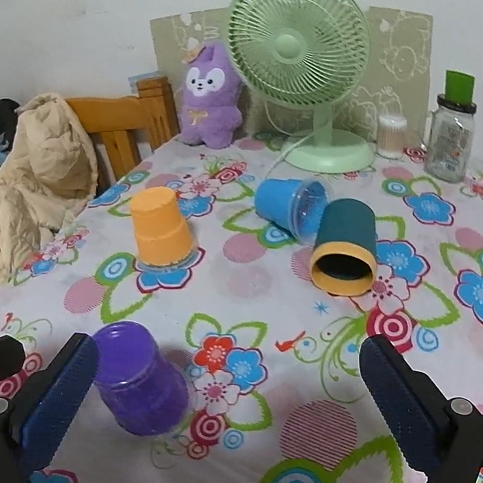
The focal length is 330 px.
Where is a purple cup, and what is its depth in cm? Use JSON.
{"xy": [144, 390], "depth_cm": 18.8}
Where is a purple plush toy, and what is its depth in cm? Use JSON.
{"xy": [211, 116], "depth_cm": 60.1}
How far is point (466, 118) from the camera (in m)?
0.38
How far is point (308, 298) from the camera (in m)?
0.31
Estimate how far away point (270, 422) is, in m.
0.22
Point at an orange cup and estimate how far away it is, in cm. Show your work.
Location: (165, 240)
Opposite edges: (155, 187), (169, 265)
Apparent size = sqrt((169 - 155)^2 + (265 - 187)^2) = 79 px
Physical size ≈ 8.9 cm
Depth = focal length * physical size / apparent size = 330 * 8.9 / 79 = 37.2 cm
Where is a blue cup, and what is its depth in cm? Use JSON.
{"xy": [293, 204], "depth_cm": 34.6}
